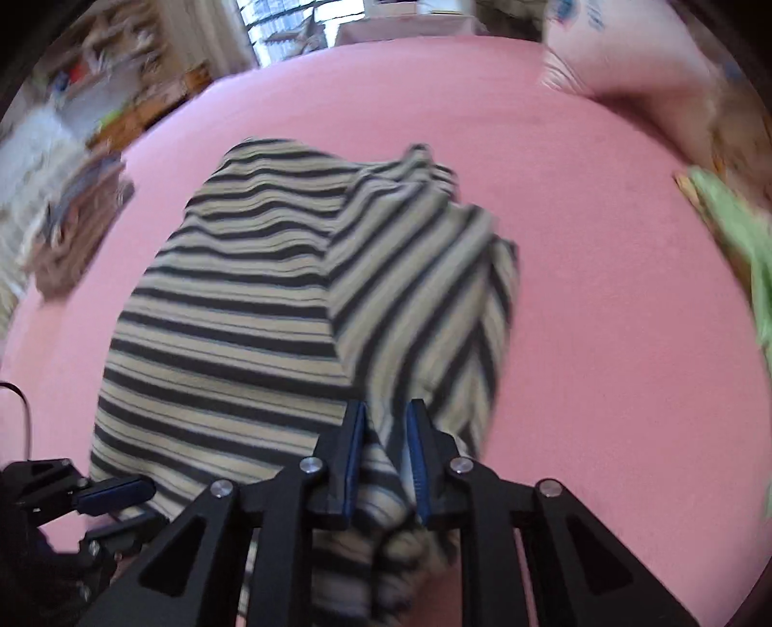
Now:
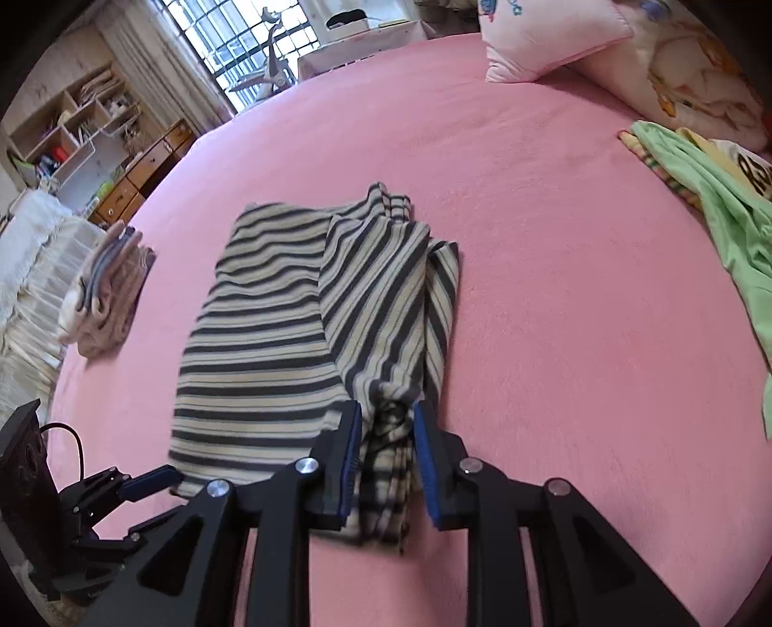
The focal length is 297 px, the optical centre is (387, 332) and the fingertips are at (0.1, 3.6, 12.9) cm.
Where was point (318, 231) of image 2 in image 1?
[335, 183]
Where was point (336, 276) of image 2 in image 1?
[357, 249]
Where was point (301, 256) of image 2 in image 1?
[306, 212]
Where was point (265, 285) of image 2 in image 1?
[248, 241]
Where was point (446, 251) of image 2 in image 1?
[501, 249]
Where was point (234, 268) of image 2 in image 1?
[210, 211]
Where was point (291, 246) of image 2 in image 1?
[294, 196]
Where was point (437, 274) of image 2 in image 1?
[488, 274]
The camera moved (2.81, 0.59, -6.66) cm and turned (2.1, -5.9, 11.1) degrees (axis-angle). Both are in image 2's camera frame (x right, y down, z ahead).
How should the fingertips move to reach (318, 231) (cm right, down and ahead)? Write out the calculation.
Same point in image 1: (335, 183)
Lens distortion: too large to triangulate
Estimated depth ≈ 27.1 cm
Right of the camera ≈ -6.7 cm
Down from the camera ≈ -9.8 cm
Offset = (right, down, depth) - fingertips = (-6.7, -9.8, 27.1) - (0.1, 3.6, 12.9) = (-6.8, -13.4, 14.2) cm
Between the fingers? no
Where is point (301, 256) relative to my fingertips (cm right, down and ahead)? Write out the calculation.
Same point in image 1: (306, 212)
Lens distortion: too large to triangulate
Estimated depth ≈ 25.9 cm
Right of the camera ≈ -7.9 cm
Down from the camera ≈ -7.0 cm
Offset = (right, down, depth) - fingertips = (-7.9, -7.0, 25.9) - (0.1, 3.6, 12.9) = (-8.0, -10.6, 13.0) cm
Between the fingers? no
